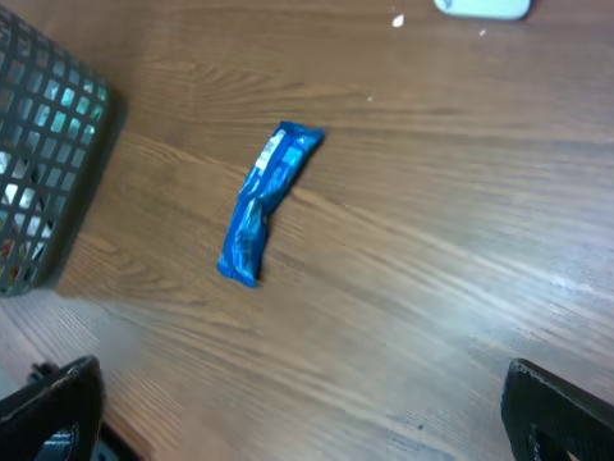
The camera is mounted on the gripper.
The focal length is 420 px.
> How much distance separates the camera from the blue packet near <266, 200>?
448 mm
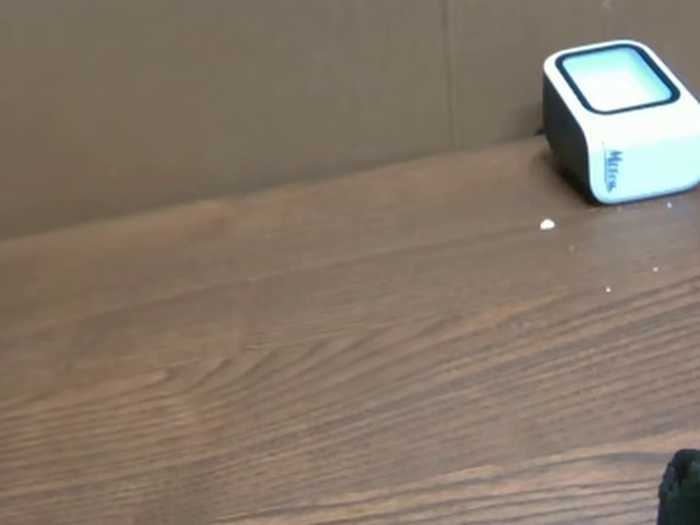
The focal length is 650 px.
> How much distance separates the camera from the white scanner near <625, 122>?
480 mm
